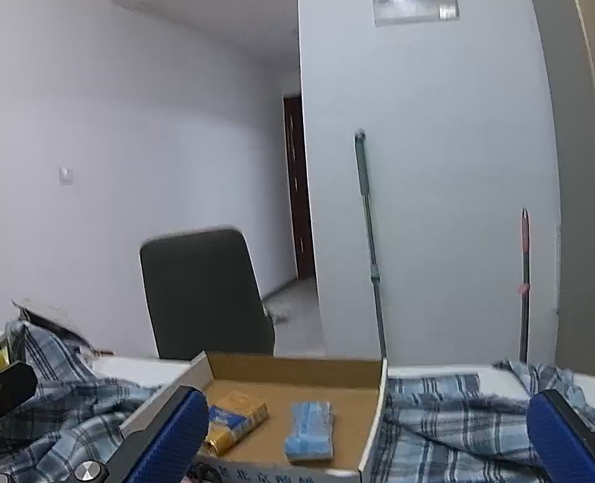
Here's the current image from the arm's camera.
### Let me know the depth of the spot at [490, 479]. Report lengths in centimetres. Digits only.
24

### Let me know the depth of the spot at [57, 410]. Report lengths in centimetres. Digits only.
36

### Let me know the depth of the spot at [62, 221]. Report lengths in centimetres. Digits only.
173

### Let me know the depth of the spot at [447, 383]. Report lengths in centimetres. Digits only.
41

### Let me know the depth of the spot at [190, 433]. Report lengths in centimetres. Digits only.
9

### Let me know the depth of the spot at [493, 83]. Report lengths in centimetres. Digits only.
117

